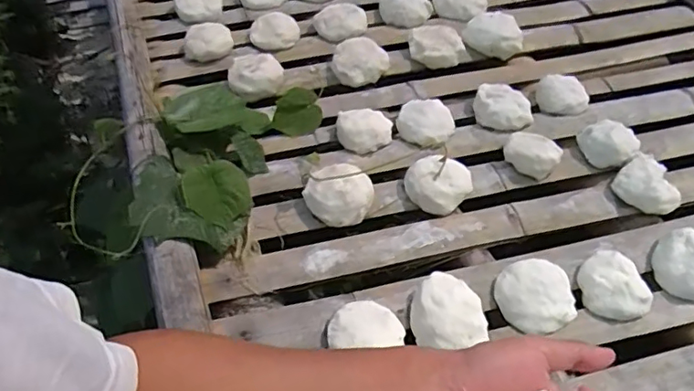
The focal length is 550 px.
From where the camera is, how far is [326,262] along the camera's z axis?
66.0 cm

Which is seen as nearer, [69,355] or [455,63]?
[69,355]

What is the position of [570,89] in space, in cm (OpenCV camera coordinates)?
(32.9, -15.7, 81.4)

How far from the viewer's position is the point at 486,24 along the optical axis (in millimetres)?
898

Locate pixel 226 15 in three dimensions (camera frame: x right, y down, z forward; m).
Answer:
(-0.214, -0.320, 0.978)

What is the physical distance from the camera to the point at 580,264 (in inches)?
25.48

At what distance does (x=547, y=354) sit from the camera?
38.6 centimetres

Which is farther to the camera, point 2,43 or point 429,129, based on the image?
point 2,43

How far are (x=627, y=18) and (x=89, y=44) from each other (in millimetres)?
1926

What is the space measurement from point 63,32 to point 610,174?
2.073 meters

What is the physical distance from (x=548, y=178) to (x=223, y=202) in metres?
0.427

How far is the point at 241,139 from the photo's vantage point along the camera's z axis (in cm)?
75.9

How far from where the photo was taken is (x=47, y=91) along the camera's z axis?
1.966m

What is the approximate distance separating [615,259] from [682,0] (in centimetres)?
61.8

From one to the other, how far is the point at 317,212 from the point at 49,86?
169.4 cm

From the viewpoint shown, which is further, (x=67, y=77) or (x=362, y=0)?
(x=67, y=77)

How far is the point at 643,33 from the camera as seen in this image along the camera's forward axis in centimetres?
95.3

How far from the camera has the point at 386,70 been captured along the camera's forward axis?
0.863 m

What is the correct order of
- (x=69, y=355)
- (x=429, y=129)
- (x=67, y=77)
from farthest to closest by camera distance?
(x=67, y=77), (x=429, y=129), (x=69, y=355)

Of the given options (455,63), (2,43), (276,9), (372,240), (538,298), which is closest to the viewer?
(538,298)

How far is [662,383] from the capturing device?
0.567 metres

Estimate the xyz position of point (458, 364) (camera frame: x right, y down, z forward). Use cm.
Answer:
(7.7, 11.6, 38.0)

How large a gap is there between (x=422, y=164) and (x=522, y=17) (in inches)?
17.38
